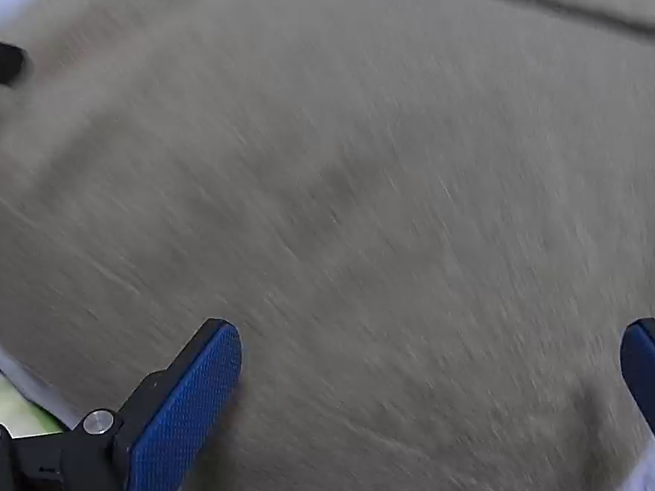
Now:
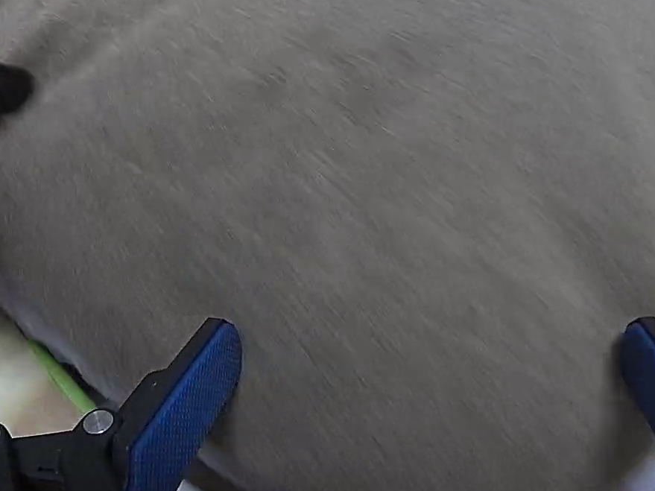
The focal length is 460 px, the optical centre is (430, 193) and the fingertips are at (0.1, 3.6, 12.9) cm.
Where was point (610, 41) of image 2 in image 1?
[549, 140]
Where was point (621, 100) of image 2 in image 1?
[551, 208]
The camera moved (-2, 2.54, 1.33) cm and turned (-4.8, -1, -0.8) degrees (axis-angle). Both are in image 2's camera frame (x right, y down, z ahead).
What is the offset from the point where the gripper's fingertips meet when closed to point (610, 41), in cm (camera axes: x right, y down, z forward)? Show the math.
Same point in image 1: (549, 140)
Lens distortion: too large to triangulate
Estimated depth ≈ 16.9 cm
Right of the camera ≈ 7.3 cm
Down from the camera ≈ -6.2 cm
Offset = (right, down, depth) - fingertips = (7.3, -6.2, 16.9) - (0.1, 3.6, 12.9) = (7.2, -9.8, 4.0) cm
Between the fingers? no
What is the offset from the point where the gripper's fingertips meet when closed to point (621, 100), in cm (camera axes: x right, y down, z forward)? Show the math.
Same point in image 1: (551, 208)
Lens distortion: too large to triangulate
Estimated depth ≈ 14.7 cm
Right of the camera ≈ 6.6 cm
Down from the camera ≈ -3.2 cm
Offset = (right, down, depth) - fingertips = (6.6, -3.2, 14.7) - (0.1, 3.6, 12.9) = (6.5, -6.8, 1.8) cm
Between the fingers? no
